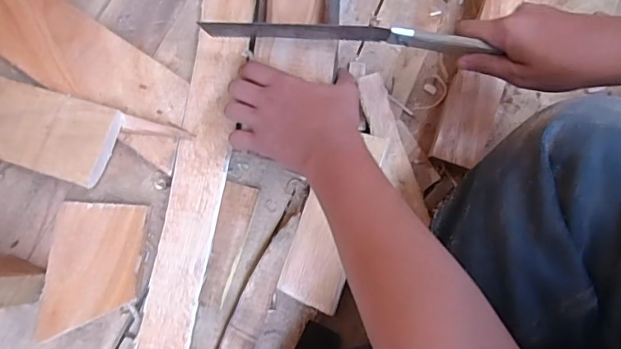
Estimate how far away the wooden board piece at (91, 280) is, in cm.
46.2
